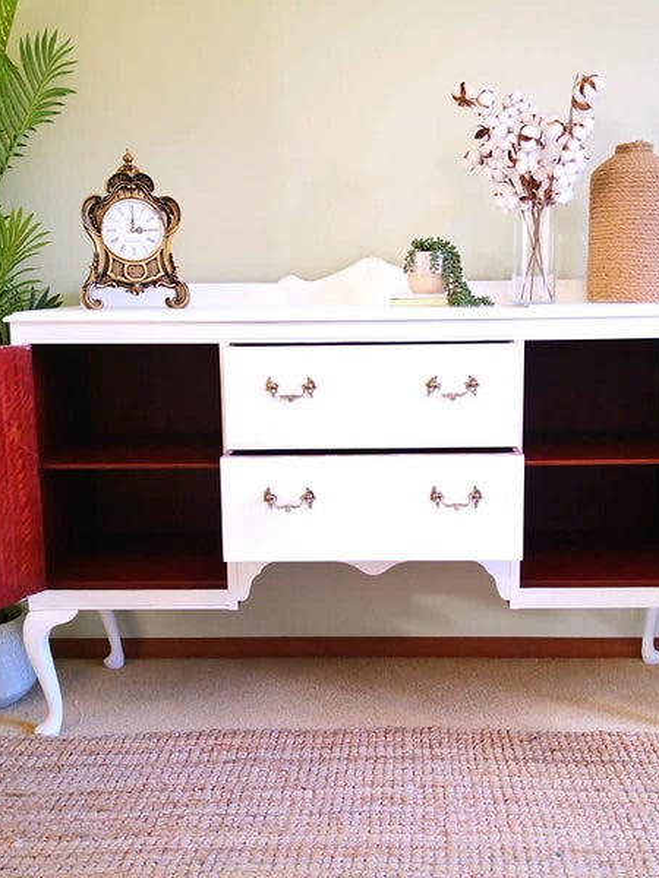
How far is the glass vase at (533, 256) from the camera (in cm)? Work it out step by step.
Endpoints: (527, 211), (527, 304)
Actual span ≈ 20.0 cm
Span in the image = 304 - 211 = 93 px
Focal length ≈ 890 px
Distance = focal length · actual span / span in the image = 890 · 20.0 / 93 = 191.4 cm
